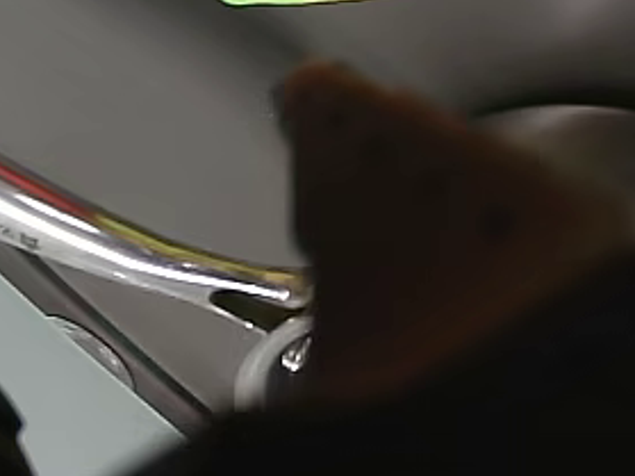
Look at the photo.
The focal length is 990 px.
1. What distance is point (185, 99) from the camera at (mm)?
380
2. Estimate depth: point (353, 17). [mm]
312
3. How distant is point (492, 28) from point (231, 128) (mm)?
125
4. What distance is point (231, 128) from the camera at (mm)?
380
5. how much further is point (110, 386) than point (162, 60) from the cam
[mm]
189
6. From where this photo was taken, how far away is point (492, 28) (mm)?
291
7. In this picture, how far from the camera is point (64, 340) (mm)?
550
